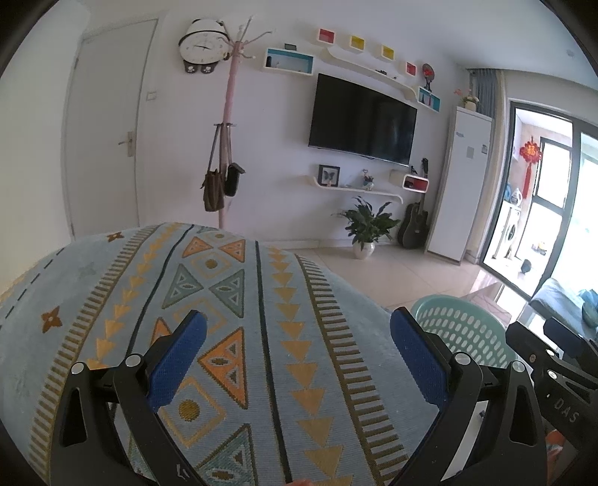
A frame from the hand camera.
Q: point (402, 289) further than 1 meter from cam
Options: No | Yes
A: Yes
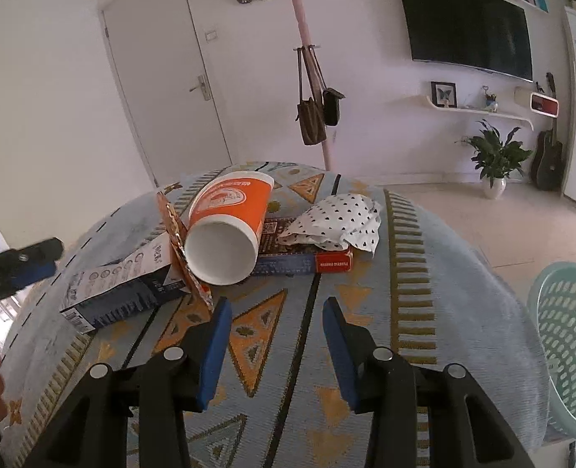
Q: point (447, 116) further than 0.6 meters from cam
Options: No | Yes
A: Yes
